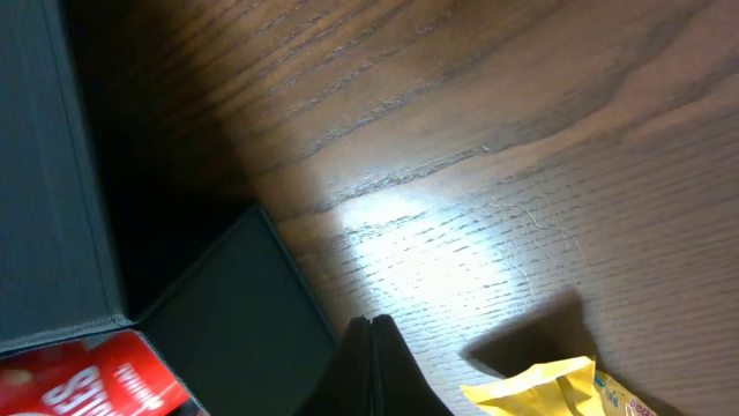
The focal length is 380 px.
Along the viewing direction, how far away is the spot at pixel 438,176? 15.4 cm.
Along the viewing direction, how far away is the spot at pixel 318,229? 17.8 cm.
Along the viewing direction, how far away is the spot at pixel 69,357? 12.9 cm.
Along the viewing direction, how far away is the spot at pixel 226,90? 15.4 cm.
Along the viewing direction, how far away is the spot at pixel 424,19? 12.8 cm.
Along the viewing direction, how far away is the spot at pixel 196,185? 17.9 cm.
